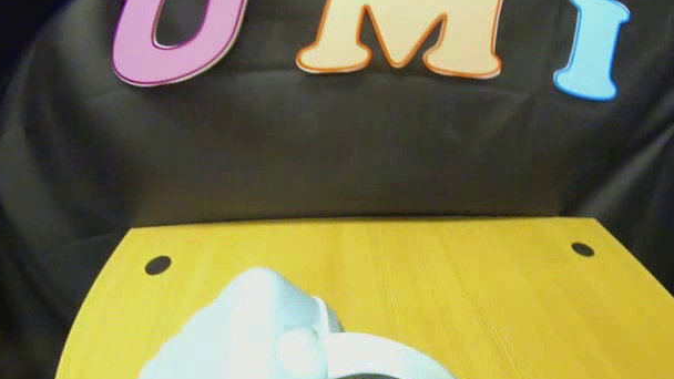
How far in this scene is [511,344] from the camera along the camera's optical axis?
38.5 centimetres

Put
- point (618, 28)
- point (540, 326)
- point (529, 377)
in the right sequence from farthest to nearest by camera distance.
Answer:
point (618, 28)
point (540, 326)
point (529, 377)

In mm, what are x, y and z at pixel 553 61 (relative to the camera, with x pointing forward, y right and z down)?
(547, 365, -302)

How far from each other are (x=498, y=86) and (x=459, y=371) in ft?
1.75

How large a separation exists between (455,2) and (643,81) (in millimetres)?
468

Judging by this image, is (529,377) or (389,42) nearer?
(529,377)

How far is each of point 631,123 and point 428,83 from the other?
0.48m

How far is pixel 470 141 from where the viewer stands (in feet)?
2.04

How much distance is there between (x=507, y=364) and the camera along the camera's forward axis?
355 millimetres

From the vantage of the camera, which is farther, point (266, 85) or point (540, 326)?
point (266, 85)

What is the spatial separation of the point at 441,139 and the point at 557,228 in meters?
0.36

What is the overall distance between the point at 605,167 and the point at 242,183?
77.6cm

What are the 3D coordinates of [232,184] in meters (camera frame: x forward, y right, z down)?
(0.643, -0.196, -0.019)

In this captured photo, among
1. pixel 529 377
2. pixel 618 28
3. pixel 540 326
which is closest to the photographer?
pixel 529 377

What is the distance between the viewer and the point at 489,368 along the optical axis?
35.3cm

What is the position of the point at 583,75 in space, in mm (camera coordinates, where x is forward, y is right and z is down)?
(555, 445, -292)

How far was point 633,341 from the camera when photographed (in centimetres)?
35.1

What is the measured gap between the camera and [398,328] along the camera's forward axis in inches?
16.90

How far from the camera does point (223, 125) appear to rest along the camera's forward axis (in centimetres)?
58.8

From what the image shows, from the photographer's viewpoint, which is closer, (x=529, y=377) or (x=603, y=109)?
(x=529, y=377)

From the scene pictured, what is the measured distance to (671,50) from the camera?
0.49 m

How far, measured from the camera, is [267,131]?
59.8 cm

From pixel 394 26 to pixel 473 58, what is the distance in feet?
0.50
